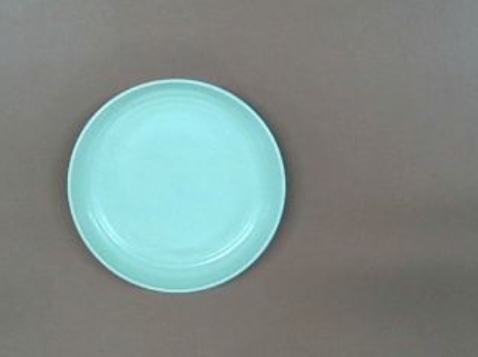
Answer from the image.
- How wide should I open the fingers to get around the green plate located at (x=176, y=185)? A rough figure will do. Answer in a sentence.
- The width of the green plate located at (x=176, y=185) is 20 centimetres.
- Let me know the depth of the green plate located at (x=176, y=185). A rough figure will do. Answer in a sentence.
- From where the picture was taken, the green plate located at (x=176, y=185) is about 56 centimetres away.
